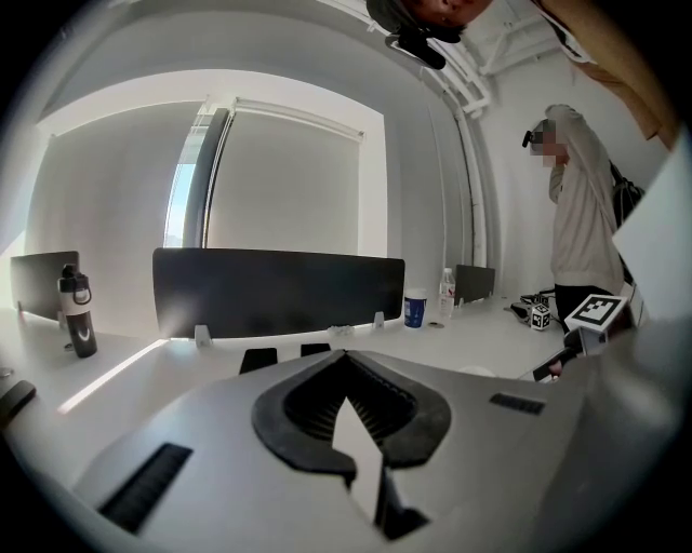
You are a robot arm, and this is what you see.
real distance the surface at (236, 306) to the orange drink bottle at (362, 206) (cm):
can't see any orange drink bottle
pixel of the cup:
(416, 307)
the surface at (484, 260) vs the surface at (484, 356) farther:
surface at (484, 260)
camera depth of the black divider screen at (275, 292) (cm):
40
